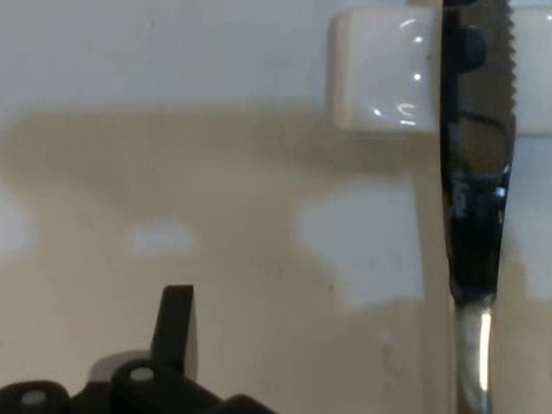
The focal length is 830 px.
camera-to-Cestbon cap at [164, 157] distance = can't see any Cestbon cap
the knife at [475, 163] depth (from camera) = 21 cm
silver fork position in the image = not found
